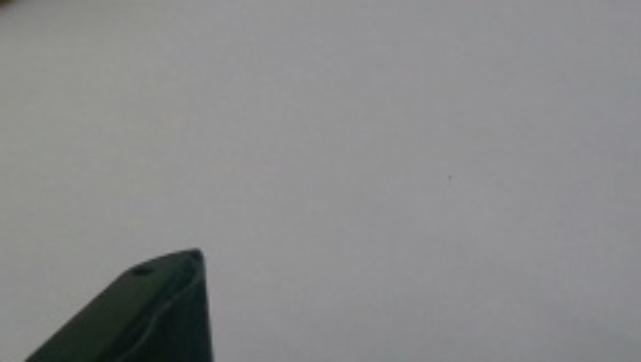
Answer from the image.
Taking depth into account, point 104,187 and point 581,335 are 163 mm apart.
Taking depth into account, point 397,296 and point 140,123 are 133 mm apart.
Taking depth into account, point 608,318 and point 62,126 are 213 mm apart.
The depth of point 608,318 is 143 mm.
